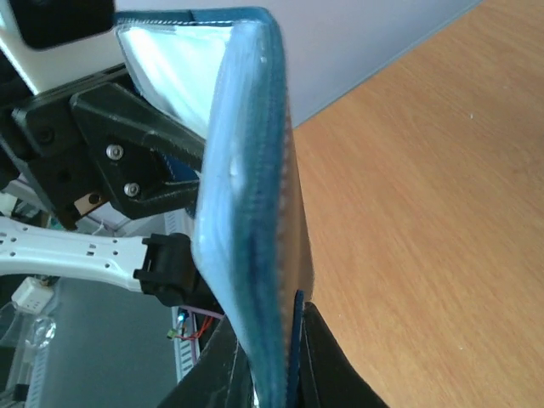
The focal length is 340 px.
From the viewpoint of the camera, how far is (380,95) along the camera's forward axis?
22.99 inches

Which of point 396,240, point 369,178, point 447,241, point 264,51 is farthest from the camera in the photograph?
point 369,178

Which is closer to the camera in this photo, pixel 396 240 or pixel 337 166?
pixel 396 240

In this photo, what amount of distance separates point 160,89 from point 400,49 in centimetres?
67.6

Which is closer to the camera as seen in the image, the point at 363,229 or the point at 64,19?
the point at 64,19

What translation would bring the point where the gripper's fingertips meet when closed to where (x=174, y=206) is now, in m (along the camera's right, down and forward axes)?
(-0.045, -0.032, 0.063)

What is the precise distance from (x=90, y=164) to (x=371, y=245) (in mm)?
375

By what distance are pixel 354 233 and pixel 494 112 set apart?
254 mm

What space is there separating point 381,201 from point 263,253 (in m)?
0.444

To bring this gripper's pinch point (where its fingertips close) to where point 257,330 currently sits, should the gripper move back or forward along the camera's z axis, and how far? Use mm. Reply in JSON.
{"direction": "back", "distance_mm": 28}

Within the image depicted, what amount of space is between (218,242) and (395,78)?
2.010ft

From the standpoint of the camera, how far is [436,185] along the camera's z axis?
0.449 m

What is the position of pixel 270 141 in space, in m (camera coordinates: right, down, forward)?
(0.000, -0.013, 0.070)

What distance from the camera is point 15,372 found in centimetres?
71.2

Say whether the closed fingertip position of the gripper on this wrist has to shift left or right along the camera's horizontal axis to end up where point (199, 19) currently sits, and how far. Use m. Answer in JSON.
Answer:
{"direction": "left", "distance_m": 0.021}

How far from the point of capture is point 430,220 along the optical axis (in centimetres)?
42.9

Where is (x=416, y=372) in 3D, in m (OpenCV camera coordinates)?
(0.158, 0.183, 0.354)

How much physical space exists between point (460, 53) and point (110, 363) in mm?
798

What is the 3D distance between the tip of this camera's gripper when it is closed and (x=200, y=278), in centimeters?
40.6

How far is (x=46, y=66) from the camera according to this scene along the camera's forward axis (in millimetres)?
139

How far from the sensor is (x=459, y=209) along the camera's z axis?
16.41 inches

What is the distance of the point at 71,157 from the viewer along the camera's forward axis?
158 millimetres

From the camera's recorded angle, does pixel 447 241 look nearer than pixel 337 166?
Yes

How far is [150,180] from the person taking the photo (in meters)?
0.166

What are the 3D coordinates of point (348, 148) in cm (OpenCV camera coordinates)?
(13.2, -8.9, 56.1)

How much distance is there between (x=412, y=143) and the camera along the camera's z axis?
50.1cm

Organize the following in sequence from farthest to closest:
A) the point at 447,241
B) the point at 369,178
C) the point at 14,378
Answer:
the point at 14,378 > the point at 369,178 > the point at 447,241
